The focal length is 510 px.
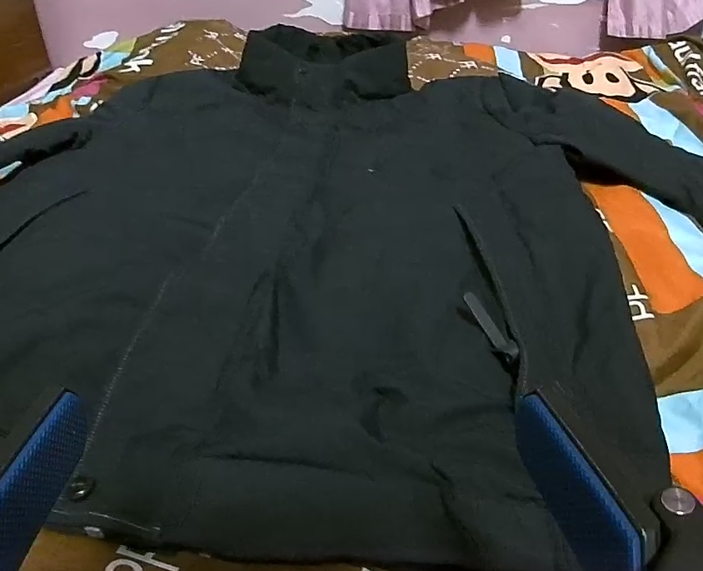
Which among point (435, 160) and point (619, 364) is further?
point (435, 160)

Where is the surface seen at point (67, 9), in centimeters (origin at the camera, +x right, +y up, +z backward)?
(-85.8, 84.1, -122.4)

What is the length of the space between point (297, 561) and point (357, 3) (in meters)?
1.33

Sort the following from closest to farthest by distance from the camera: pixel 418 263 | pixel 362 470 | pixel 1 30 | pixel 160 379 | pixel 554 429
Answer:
1. pixel 554 429
2. pixel 362 470
3. pixel 160 379
4. pixel 418 263
5. pixel 1 30

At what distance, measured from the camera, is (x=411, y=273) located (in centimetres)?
25.6

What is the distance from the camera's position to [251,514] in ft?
0.49

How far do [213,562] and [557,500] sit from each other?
4.49 inches

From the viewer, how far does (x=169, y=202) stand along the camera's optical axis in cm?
35.6

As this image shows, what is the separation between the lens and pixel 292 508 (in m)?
0.15

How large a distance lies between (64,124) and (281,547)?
50.1cm

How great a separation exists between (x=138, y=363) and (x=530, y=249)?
0.21 meters

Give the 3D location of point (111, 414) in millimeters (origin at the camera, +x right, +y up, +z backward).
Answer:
(-92, -52, -180)

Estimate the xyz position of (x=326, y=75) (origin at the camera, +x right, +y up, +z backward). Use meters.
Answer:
(-0.028, 0.260, -0.597)

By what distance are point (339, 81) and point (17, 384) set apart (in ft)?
1.72

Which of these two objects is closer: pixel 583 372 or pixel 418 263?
pixel 583 372

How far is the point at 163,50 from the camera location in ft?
3.13

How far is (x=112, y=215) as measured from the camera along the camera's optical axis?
12.58 inches

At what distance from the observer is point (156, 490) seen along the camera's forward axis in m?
0.15

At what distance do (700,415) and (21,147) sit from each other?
0.63 meters

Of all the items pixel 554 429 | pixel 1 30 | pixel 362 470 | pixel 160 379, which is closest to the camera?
pixel 554 429

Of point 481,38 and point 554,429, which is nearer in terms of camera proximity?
point 554,429

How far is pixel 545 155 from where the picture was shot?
371mm

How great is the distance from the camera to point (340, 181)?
1.251 feet
